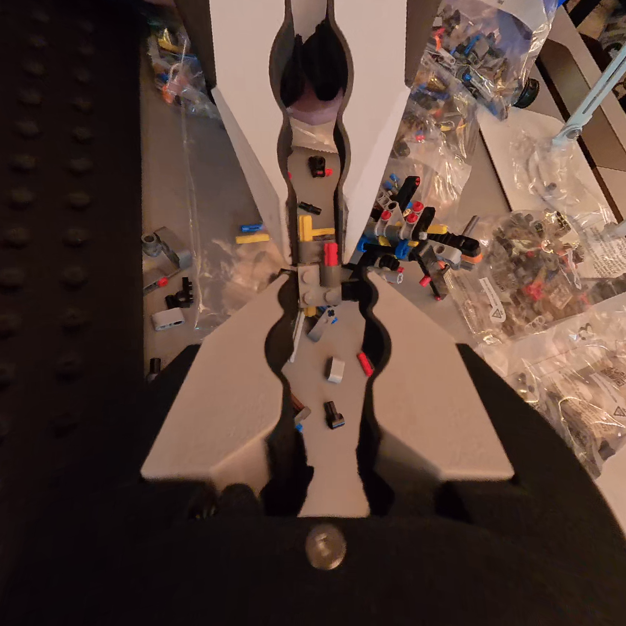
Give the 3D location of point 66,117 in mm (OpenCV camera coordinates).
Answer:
(-135, -108, 196)

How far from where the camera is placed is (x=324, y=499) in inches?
7.41

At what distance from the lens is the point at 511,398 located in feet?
0.252

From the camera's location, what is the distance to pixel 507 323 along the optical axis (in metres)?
0.270

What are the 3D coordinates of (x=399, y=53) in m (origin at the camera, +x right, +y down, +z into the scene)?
(0.030, -0.088, 0.114)

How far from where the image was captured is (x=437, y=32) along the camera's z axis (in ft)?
1.195

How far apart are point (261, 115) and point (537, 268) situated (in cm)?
27.7

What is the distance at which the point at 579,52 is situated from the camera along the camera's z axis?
537mm

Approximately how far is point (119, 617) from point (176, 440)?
29 mm

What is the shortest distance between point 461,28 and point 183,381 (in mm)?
482

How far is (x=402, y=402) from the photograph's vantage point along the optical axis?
3.00 inches

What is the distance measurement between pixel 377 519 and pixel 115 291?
16.7 cm

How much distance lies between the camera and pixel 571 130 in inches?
14.85

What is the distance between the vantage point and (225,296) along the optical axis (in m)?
0.210

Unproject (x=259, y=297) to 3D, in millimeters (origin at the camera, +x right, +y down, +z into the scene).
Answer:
(-17, -5, 113)

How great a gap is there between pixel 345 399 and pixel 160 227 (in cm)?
15.3

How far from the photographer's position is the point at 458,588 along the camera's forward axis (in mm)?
45
